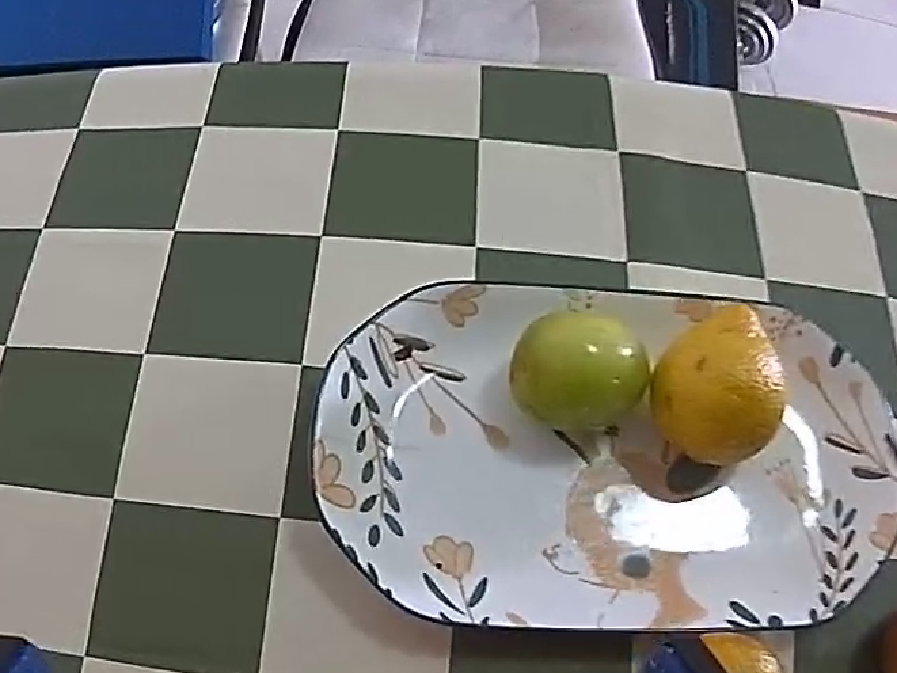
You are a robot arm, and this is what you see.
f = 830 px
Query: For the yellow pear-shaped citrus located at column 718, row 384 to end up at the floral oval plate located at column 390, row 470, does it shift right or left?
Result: Left.
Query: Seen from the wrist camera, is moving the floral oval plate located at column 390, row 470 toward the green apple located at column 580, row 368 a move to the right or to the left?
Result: Right.
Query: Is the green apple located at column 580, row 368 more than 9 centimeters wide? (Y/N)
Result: N.
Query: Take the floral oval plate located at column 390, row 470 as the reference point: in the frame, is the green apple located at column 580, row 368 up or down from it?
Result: Up.
